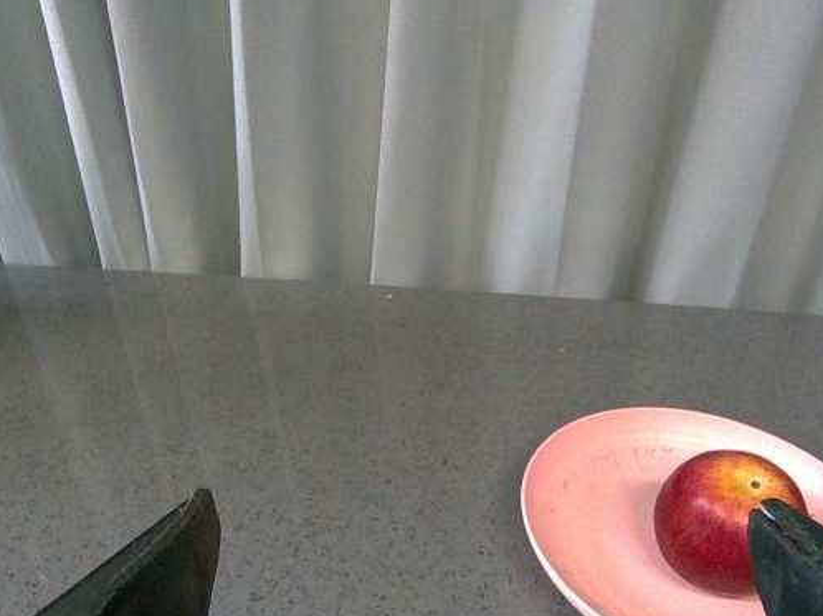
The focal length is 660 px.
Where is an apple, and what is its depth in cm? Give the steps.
Pixel: (716, 516)
Edge pixels: (681, 576), (762, 458)
Apparent size = √((762 − 681)² + (576 − 458)²) = 143 px
Physical size ≈ 8.1 cm
Depth = focal length × physical size ÷ apparent size = 660 × 8.1 ÷ 143 = 37.4 cm
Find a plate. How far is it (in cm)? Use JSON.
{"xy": [600, 521], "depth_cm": 43.1}
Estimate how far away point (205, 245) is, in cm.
76.6
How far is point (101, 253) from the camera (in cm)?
77.7
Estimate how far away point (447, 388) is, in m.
0.573
